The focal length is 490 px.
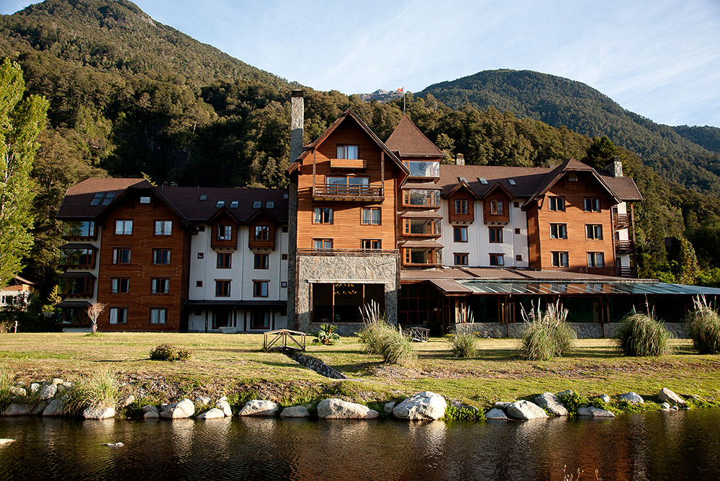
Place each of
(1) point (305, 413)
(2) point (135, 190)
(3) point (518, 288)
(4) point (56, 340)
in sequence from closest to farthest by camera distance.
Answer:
(1) point (305, 413)
(4) point (56, 340)
(3) point (518, 288)
(2) point (135, 190)

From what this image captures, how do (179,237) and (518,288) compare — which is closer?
(518,288)

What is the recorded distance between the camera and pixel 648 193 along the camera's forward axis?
71812mm

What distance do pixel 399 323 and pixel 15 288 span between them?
129 ft

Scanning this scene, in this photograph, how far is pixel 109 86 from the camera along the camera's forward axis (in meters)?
74.0

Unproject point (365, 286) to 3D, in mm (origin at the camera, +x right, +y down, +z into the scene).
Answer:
(366, 3123, 33000)

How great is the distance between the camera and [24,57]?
7156 centimetres

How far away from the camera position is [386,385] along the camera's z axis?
14555mm

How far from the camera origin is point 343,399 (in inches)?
532

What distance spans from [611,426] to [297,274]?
21436 millimetres

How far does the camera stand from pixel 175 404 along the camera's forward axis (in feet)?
43.1

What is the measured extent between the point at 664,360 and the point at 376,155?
71.4ft

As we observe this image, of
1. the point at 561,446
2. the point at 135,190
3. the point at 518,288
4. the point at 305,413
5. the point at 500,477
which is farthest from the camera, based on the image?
the point at 135,190

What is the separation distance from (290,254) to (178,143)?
138 ft

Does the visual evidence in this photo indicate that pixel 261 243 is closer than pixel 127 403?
No

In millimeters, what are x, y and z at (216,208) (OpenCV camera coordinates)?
(-11755, -2652, 39844)

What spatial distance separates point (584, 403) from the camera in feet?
45.2

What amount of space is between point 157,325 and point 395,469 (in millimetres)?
31260

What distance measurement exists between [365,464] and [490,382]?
22.9ft

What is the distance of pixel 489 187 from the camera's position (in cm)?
4009

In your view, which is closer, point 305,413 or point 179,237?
point 305,413

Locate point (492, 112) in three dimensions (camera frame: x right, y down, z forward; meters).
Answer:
(19.49, -18.80, 71.81)

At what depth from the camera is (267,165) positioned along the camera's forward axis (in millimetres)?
61812
